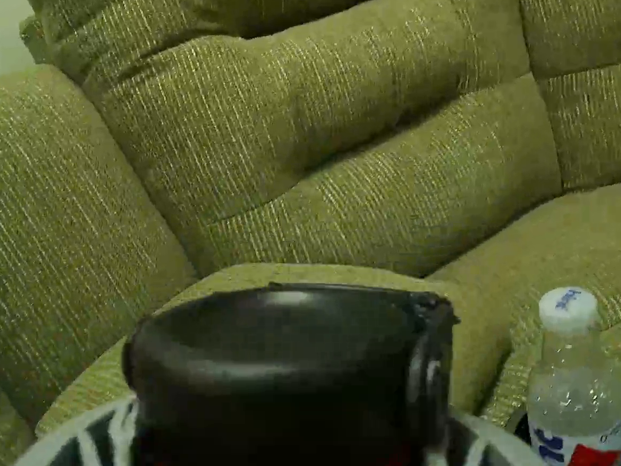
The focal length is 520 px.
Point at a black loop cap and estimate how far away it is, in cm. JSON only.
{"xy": [269, 391], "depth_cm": 8.5}
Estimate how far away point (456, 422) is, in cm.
10.8
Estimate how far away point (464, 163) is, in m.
0.767
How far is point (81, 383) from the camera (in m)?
0.495
